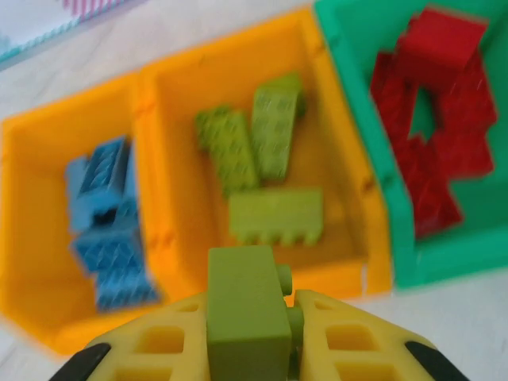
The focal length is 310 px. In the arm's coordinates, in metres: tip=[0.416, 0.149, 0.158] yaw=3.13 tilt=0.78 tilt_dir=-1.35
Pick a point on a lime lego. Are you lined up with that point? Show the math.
Lime lego: pixel (247, 305)
Going straight down, the gripper lands at: (255, 309)
Offset right in the image: about 0.003 m
Offset up in the image: about 0.002 m
Image right, in the arm's axes = (cos(yaw), sin(yaw)) = (cos(3.13), sin(3.13)) = (-1.000, 0.012)
Image up, in the arm's axes = (-sin(yaw), cos(yaw)) = (-0.012, -1.000)
Move = offset right * image right + offset up * image up = 0.003 * (-1.000, 0.012) + 0.002 * (-0.012, -1.000) = (-0.003, -0.002) m
Goal = tip + move = (0.416, 0.149) + (-0.003, -0.002) = (0.413, 0.147) m
Distance to move = sqrt((-0.003)^2 + (-0.002)^2) = 0.004 m
Lined up (within 0.02 m)? 0.004 < 0.02, so yes
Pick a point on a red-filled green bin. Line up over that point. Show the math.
Red-filled green bin: pixel (397, 246)
Going straight down, the gripper lands at: (255, 309)
Offset right in the image: about 0.058 m
Offset up in the image: about 0.026 m
Image right, in the arm's axes = (cos(yaw), sin(yaw)) = (cos(3.13), sin(3.13)) = (-1.000, 0.012)
Image up, in the arm's axes = (-sin(yaw), cos(yaw)) = (-0.012, -1.000)
Move = offset right * image right + offset up * image up = 0.058 * (-1.000, 0.012) + 0.026 * (-0.012, -1.000) = (-0.058, -0.025) m
Goal = tip + move = (0.416, 0.149) + (-0.058, -0.025) = (0.358, 0.124) m
Distance to move = sqrt((-0.058)^2 + (-0.025)^2) = 0.063 m
Lined up before moving (within 0.02 m)? 0.063 >= 0.02, so no
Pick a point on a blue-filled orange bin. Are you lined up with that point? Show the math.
Blue-filled orange bin: pixel (32, 159)
Going straight down, the gripper lands at: (255, 309)
Offset right in the image: about -0.195 m
Offset up in the image: about 0.104 m
Image right, in the arm's axes = (cos(yaw), sin(yaw)) = (cos(3.13), sin(3.13)) = (-1.000, 0.012)
Image up, in the arm's axes = (-sin(yaw), cos(yaw)) = (-0.012, -1.000)
Move = offset right * image right + offset up * image up = -0.195 * (-1.000, 0.012) + 0.104 * (-0.012, -1.000) = (0.194, -0.106) m
Goal = tip + move = (0.416, 0.149) + (0.194, -0.106) = (0.610, 0.043) m
Distance to move = sqrt(0.194^2 + (-0.106)^2) = 0.221 m
Lined up (within 0.02 m)? 0.221 >= 0.02, so no
